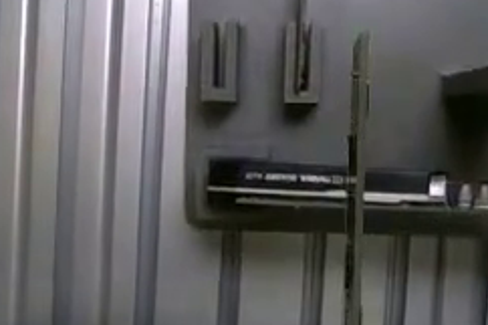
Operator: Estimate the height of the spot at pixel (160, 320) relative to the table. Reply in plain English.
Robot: Its height is 0 mm.
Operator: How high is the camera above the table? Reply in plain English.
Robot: It's 370 mm up.
